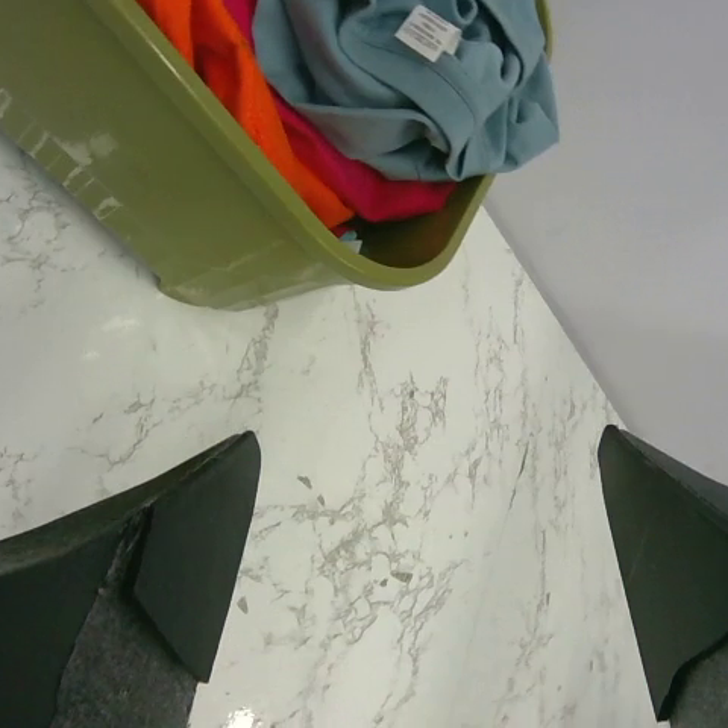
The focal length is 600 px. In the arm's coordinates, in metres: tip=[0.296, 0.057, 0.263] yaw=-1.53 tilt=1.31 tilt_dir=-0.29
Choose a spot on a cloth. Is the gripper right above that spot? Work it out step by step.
Cloth: pixel (473, 112)
Spot straight below the gripper: (56, 489)
Gap right in the image ≈ 0.101 m
Gap up in the image ≈ 0.188 m
Image right, in the arm's axes = (cos(yaw), sin(yaw)) = (cos(-1.53), sin(-1.53)) = (0.041, -0.999)
Image up, in the arm's axes = (-sin(yaw), cos(yaw)) = (0.999, 0.041)
Move = gap right × image right + gap up × image up = 0.101 × (0.041, -0.999) + 0.188 × (0.999, 0.041) = (0.192, -0.093) m
Target = tip + move = (0.296, 0.057) + (0.192, -0.093) = (0.488, -0.036) m
Distance to move = √(0.192² + (-0.093)²) = 0.213 m
Lined up (within 0.02 m)? 0.213 ≥ 0.02, so no
